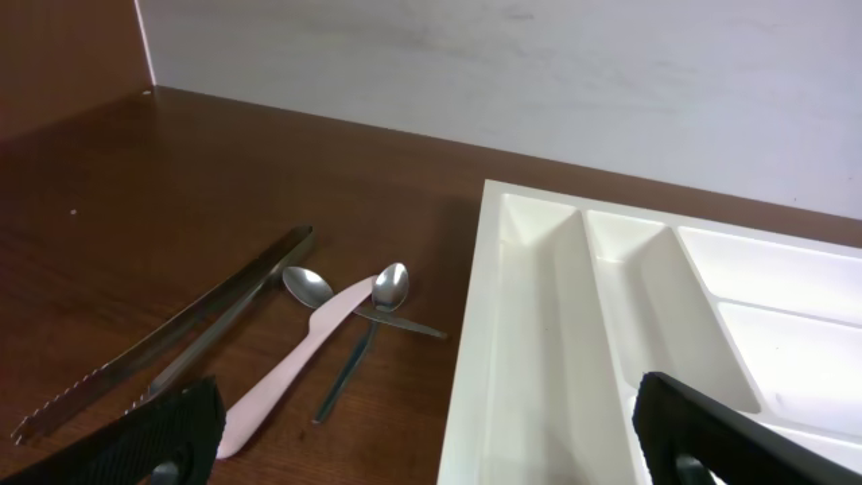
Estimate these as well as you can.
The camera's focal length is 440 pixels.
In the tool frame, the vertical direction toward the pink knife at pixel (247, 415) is down.
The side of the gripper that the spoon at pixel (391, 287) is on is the left.
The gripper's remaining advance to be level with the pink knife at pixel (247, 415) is 109 mm.
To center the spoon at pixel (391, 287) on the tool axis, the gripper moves 31 mm left and 103 mm down.
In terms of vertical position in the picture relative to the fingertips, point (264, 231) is further up.
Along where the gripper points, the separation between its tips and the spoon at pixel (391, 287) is 211 mm.
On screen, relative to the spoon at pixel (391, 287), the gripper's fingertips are lower.
